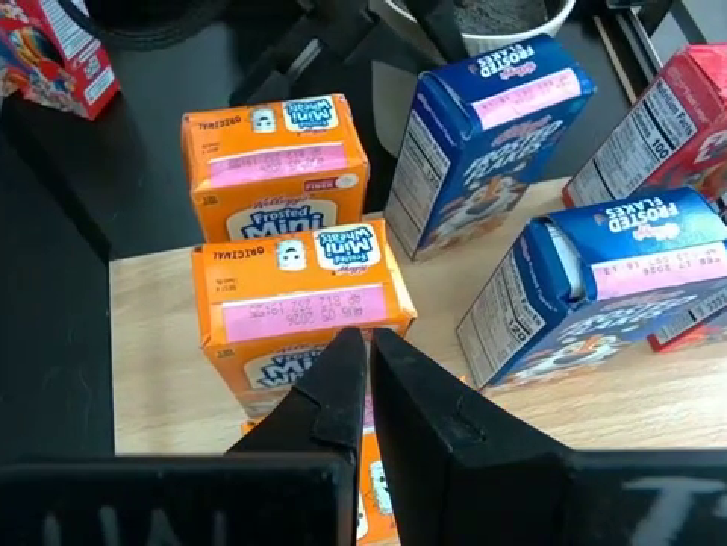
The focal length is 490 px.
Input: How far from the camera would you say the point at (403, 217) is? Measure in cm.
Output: 30 centimetres from the camera.
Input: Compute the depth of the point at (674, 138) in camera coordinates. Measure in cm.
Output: It's roughly 25 centimetres from the lens.
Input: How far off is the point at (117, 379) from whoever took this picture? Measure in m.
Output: It's about 0.27 metres away.
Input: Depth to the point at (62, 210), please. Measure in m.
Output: Estimated at 0.24 metres.
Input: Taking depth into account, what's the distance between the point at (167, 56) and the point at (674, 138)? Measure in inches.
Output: Just about 16 inches.
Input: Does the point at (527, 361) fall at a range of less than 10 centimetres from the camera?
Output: No
